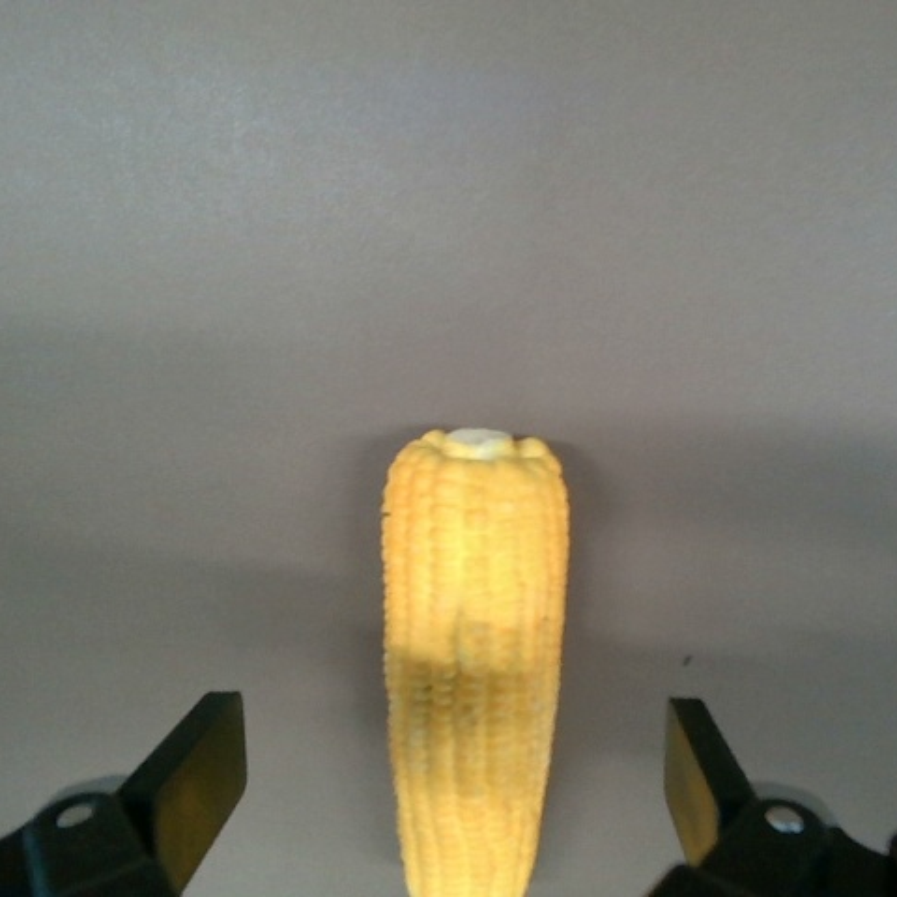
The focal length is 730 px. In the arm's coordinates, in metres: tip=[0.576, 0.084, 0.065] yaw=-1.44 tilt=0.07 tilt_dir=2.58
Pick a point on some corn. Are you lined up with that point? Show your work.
Corn: at (473, 546)
Spot straight below the gripper: (470, 669)
Offset right in the image ≈ 0.001 m
Offset up in the image ≈ 0.033 m
Image right, in the arm's axes = (cos(yaw), sin(yaw)) = (cos(-1.44), sin(-1.44)) = (0.130, -0.991)
Image up, in the arm's axes = (-sin(yaw), cos(yaw)) = (0.991, 0.130)
Move = offset right × image right + offset up × image up = 0.001 × (0.130, -0.991) + 0.033 × (0.991, 0.130) = (0.033, 0.003) m
Target = tip + move = (0.576, 0.084) + (0.033, 0.003) = (0.609, 0.087) m
Distance to move = √(0.033² + 0.003²) = 0.033 m
Lined up (within 0.02 m)? 0.033 ≥ 0.02, so no
